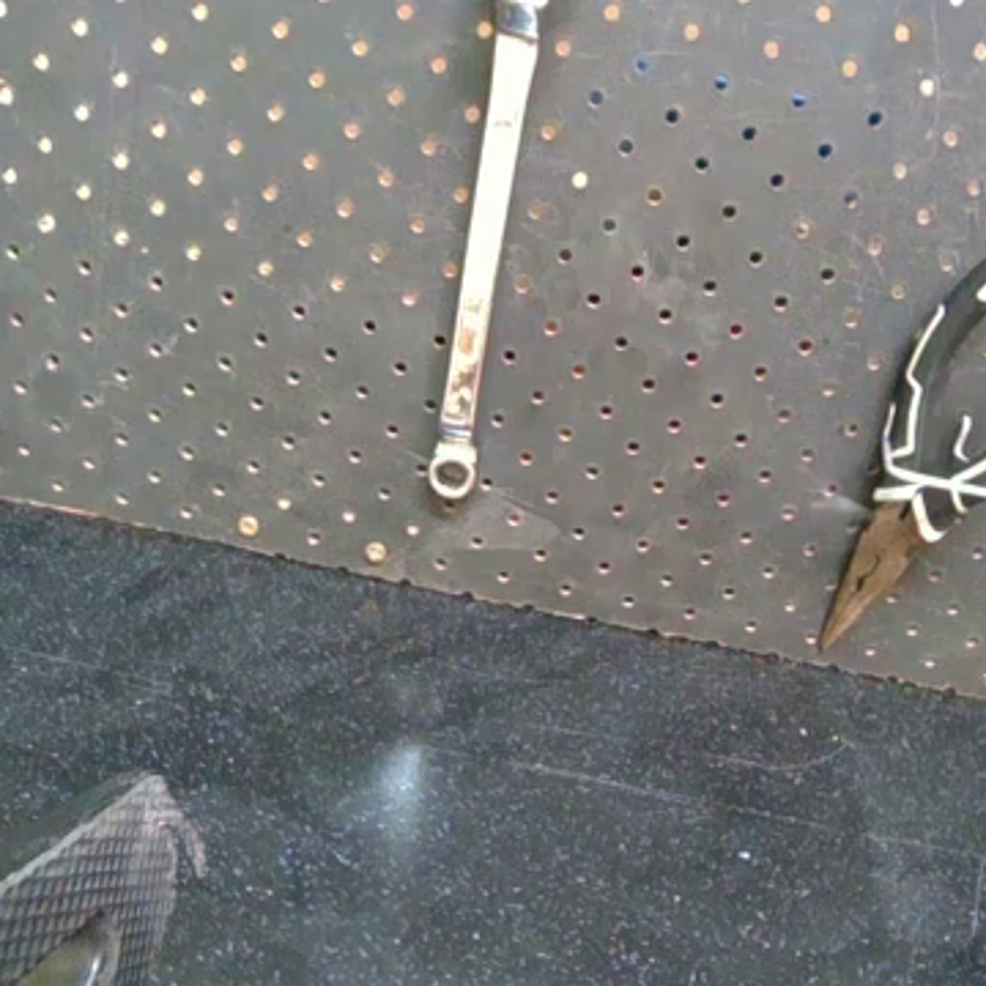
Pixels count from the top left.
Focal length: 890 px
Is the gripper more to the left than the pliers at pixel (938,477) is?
Yes
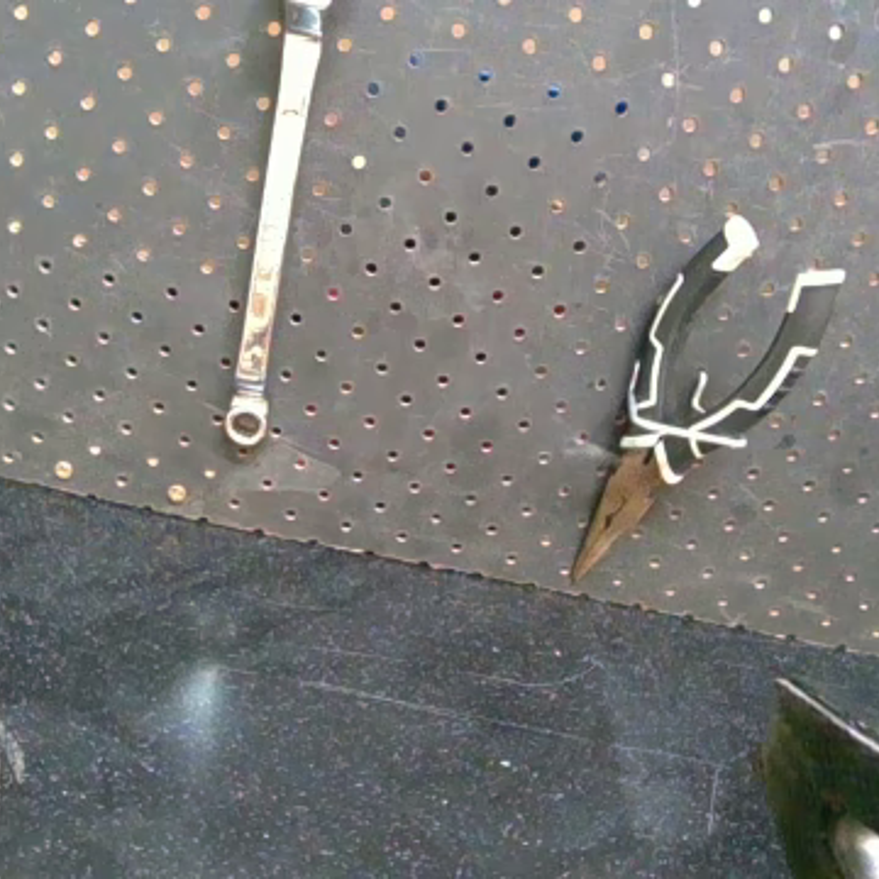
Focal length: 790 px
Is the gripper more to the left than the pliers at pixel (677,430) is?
Yes
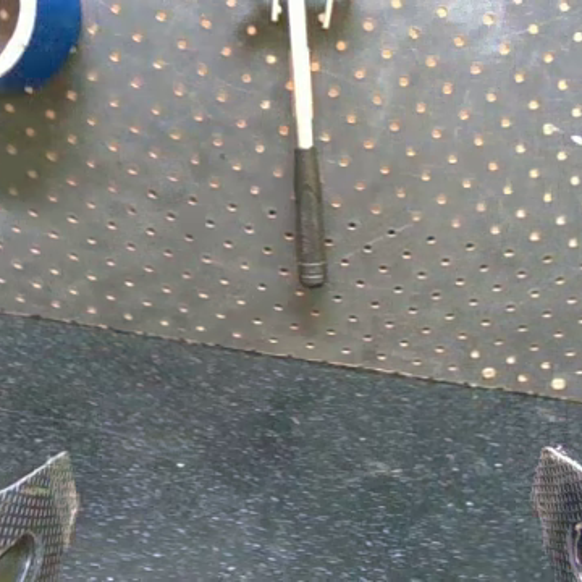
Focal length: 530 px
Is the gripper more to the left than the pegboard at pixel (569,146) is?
Yes
